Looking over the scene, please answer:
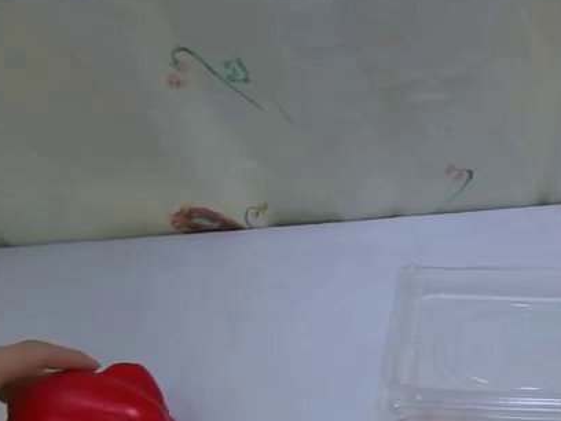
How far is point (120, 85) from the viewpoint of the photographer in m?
0.61

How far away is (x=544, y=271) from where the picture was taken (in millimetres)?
611

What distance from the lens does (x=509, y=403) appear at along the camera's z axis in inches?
19.99

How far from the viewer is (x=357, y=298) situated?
0.64m

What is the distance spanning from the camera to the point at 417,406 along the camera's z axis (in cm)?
52.7

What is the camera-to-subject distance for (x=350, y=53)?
22.70 inches

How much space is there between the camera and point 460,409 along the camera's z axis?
516 millimetres

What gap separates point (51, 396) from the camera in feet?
1.45

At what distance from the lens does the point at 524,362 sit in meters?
0.55
